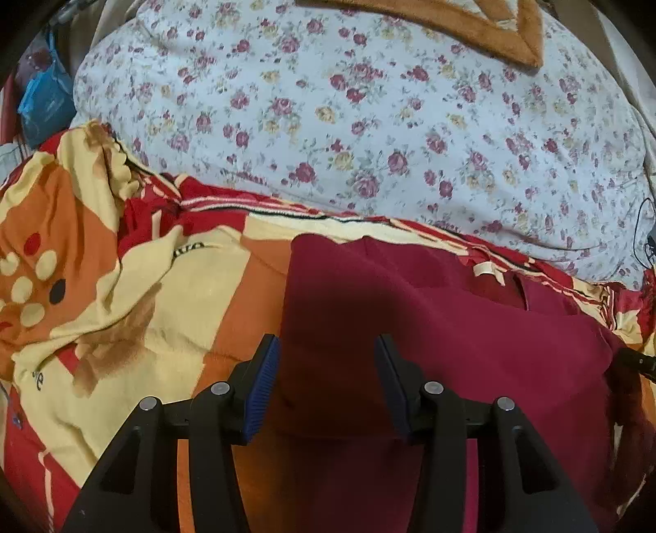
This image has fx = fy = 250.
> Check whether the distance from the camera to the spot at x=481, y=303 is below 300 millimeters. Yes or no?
Yes.
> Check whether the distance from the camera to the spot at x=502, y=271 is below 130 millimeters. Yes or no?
No.
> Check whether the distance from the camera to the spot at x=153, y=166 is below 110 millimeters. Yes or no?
No.
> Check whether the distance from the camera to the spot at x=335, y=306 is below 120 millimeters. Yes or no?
No.
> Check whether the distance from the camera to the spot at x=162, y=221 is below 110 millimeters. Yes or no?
No.
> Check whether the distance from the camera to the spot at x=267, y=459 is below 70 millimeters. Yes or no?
No.
